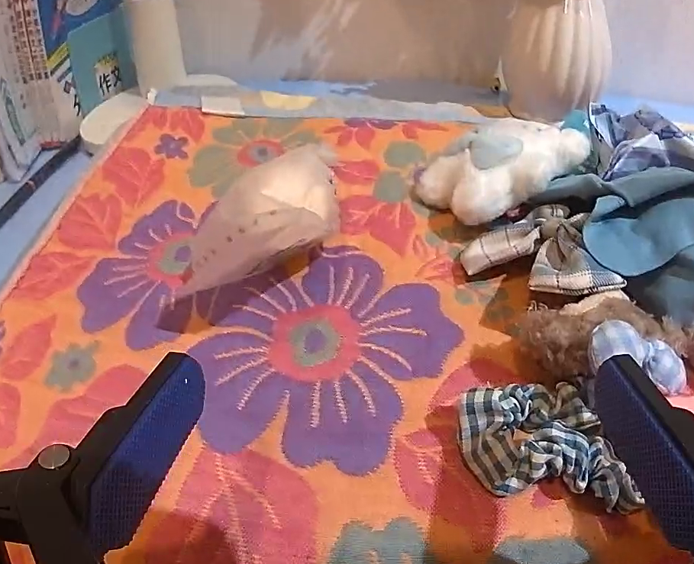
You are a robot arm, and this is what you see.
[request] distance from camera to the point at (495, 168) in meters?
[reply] 0.221 m
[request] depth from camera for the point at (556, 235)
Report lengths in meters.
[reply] 0.191 m
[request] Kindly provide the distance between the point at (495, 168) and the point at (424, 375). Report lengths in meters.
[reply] 0.112 m
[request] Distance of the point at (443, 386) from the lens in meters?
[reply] 0.174 m
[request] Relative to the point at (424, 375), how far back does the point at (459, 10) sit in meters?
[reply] 0.205 m
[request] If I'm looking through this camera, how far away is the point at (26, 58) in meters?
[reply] 0.306 m
